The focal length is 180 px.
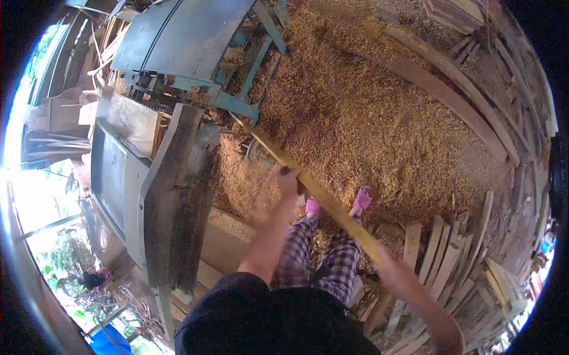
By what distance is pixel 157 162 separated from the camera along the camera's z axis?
31.8 cm

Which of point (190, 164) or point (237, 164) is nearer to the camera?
point (190, 164)

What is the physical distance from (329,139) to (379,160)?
346mm

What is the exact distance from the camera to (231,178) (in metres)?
1.293

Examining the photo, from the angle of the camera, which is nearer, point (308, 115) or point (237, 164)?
point (308, 115)

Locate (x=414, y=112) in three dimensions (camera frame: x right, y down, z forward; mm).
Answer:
(866, -441, 930)

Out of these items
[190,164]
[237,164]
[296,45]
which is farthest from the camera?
[237,164]

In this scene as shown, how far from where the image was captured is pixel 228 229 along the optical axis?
1281mm

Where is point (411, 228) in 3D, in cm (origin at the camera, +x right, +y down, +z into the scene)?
(85.4, 33.8, 97.5)

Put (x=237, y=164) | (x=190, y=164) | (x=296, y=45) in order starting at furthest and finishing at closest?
(x=237, y=164) > (x=296, y=45) > (x=190, y=164)

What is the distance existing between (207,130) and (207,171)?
389 mm

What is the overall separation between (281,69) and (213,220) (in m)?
1.170

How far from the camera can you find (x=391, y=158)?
3.316 ft

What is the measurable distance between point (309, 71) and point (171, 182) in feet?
3.443

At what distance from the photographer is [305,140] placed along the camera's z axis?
1.094 metres

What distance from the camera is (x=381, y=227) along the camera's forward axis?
105.6 centimetres

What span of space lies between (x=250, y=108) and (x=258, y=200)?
2.103 feet

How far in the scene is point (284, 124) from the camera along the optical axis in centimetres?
108.4

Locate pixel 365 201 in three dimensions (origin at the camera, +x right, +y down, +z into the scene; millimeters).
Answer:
(496, 145, 1045)

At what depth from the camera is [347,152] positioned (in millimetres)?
1067

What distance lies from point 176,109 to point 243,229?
43.64 inches

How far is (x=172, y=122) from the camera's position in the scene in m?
0.320
